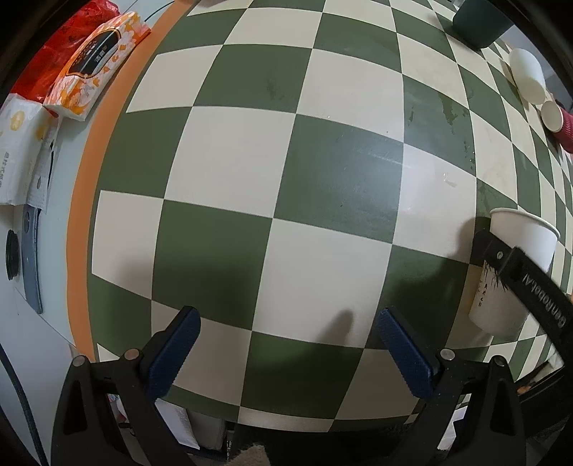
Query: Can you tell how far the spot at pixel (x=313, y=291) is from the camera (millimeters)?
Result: 134 millimeters.
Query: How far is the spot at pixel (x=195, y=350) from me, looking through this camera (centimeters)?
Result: 13.6 centimeters.
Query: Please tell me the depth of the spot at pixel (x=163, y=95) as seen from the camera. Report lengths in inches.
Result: 5.1 inches.
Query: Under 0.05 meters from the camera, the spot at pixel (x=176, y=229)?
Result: Nope.
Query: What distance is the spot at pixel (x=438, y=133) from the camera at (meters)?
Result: 0.129 meters.
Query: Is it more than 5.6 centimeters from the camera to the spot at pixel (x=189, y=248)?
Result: Yep.
